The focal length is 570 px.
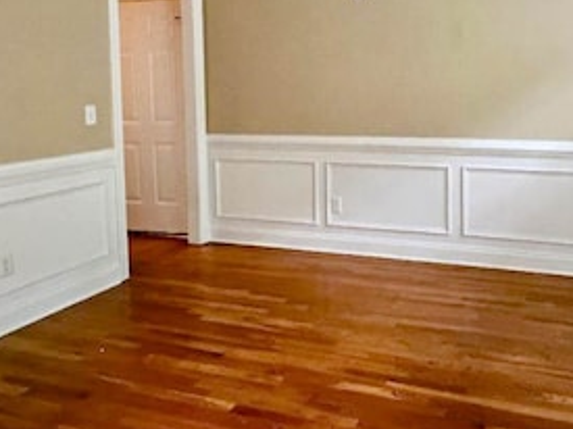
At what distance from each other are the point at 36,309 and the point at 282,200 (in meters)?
1.87

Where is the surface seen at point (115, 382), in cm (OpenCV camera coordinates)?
(-75, 74, 299)

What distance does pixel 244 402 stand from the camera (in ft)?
8.77

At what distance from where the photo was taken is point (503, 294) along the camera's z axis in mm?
3591

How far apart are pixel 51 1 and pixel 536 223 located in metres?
3.49

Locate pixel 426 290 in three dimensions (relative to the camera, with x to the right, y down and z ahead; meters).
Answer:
(0.94, 0.49, 3.77)

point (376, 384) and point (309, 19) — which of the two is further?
point (309, 19)

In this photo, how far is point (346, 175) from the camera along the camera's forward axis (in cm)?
454

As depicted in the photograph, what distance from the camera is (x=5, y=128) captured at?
3535mm

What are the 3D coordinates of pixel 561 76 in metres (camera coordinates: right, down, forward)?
(1.88, -0.93, 3.54)

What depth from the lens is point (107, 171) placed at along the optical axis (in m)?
4.22

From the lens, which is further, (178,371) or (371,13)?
(371,13)

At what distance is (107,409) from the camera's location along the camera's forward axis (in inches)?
109

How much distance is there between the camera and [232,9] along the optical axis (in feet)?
15.5

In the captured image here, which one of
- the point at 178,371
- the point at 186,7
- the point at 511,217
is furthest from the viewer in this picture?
the point at 186,7

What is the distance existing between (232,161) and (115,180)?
3.50 feet

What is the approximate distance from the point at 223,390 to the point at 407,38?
268cm

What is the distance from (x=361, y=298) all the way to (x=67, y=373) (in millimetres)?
1622

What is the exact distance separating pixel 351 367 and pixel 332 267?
152 cm

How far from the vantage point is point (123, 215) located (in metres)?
4.37

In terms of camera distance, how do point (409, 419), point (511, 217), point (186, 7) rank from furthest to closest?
point (186, 7) → point (511, 217) → point (409, 419)

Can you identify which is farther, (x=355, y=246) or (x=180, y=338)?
(x=355, y=246)

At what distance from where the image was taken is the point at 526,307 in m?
3.38
